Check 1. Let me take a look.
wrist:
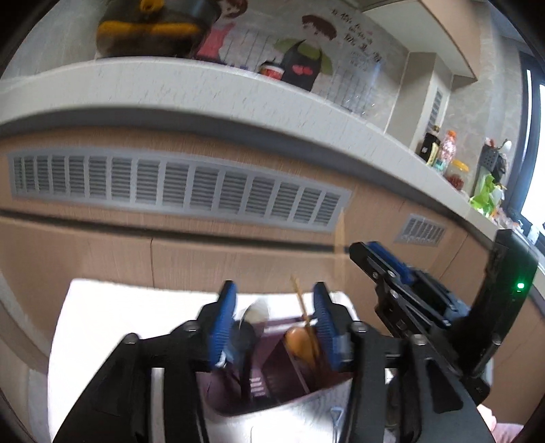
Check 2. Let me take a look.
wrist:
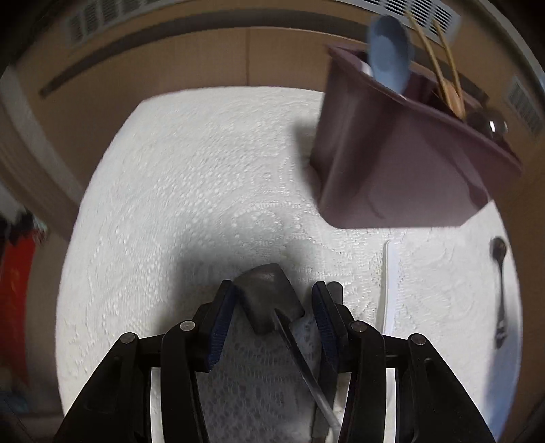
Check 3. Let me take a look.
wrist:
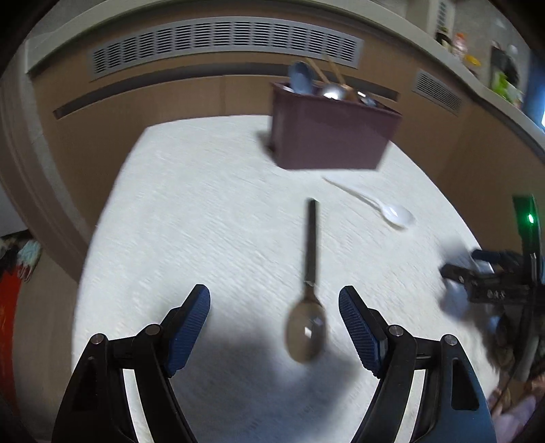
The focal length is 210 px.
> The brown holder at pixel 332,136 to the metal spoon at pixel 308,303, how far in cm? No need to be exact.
20 cm
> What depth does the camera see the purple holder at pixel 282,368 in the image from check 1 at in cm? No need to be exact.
20 cm
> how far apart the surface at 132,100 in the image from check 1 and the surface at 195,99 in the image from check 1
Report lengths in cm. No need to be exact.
7 cm
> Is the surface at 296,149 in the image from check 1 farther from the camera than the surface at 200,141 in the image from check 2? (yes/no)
yes
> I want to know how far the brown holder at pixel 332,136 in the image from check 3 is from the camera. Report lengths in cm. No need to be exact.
24 cm
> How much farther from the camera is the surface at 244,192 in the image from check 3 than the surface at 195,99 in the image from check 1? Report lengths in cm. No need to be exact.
6 cm
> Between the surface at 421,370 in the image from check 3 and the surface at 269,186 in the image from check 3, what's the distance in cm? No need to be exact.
25 cm
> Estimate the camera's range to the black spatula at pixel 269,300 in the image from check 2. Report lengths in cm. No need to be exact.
12 cm
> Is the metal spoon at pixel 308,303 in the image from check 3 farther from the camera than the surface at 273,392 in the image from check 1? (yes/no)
no
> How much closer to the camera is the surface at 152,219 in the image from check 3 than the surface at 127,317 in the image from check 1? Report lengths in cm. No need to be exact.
5 cm
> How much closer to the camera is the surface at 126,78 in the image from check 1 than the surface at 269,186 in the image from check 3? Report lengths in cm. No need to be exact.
12 cm
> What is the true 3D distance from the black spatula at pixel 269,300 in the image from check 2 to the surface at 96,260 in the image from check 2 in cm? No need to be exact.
14 cm
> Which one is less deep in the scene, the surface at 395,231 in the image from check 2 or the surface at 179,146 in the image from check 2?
the surface at 395,231 in the image from check 2
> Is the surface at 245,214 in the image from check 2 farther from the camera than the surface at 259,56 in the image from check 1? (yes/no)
no
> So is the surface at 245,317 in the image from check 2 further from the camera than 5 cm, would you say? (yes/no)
yes
